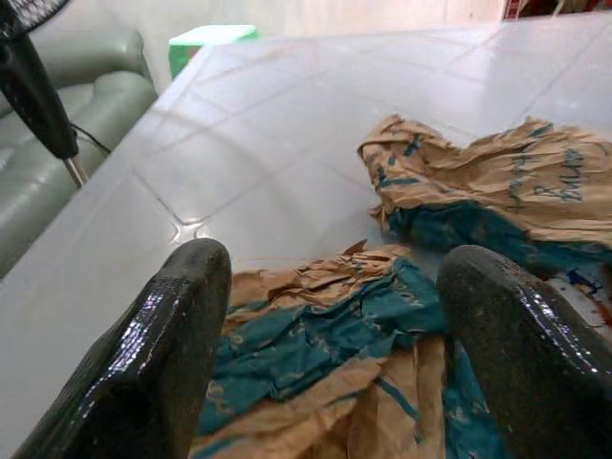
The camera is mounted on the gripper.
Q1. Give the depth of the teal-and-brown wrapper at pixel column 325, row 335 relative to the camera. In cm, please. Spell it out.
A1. Thirteen centimetres

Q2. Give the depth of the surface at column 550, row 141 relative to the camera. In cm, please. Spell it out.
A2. Twenty-one centimetres

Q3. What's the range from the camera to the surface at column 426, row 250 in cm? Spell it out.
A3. Nineteen centimetres

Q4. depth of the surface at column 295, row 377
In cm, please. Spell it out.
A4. Twelve centimetres

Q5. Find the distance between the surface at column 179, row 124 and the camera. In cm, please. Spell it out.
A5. Thirty-seven centimetres

